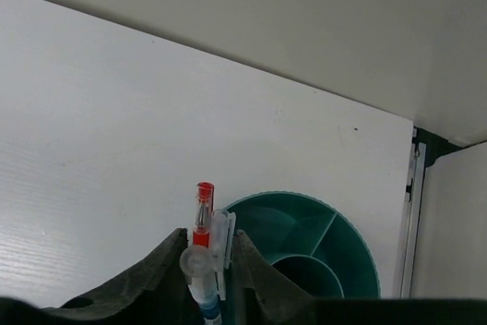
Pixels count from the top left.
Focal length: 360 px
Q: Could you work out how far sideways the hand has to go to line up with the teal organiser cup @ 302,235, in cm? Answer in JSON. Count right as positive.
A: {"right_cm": 6.9}
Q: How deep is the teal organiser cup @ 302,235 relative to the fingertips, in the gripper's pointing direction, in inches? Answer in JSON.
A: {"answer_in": 3.1}
